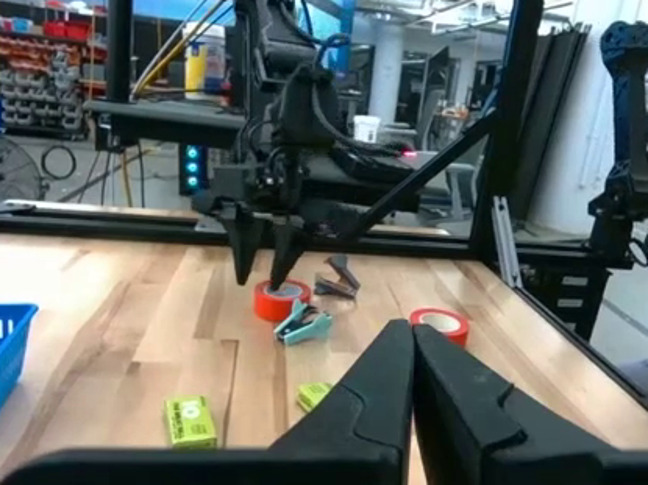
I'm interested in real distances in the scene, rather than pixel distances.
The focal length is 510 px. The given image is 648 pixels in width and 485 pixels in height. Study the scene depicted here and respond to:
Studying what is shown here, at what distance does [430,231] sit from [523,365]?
378mm

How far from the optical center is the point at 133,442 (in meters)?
0.36

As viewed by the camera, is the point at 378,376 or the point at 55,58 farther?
the point at 55,58

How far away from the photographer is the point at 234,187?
1.670 feet

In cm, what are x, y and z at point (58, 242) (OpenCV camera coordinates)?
(-34.4, 0.1, 68.7)

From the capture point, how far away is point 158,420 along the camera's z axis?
38.0 cm

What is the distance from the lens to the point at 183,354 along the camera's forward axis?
468mm

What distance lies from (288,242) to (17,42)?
363.4cm

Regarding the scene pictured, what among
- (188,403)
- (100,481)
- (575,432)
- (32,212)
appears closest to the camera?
(100,481)

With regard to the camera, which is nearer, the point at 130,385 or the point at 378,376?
the point at 378,376

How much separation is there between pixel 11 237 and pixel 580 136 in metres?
3.36

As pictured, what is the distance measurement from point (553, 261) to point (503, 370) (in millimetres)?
414

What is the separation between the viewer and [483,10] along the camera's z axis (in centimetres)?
374.0

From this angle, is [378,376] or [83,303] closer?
[378,376]

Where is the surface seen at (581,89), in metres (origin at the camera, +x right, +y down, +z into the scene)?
(1.695, -1.007, 3.205)

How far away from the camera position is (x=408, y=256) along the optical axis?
0.78 meters

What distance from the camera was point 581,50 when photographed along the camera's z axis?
317.5 centimetres

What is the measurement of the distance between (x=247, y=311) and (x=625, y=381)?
0.39m

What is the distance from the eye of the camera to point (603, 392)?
18.01 inches

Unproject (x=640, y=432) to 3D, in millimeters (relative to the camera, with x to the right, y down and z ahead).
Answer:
(269, 162, 401)

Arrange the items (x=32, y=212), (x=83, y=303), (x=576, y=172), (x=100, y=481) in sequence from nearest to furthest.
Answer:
(x=100, y=481) → (x=83, y=303) → (x=32, y=212) → (x=576, y=172)

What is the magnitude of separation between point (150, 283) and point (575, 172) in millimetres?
3288

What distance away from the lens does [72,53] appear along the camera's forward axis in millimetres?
3409
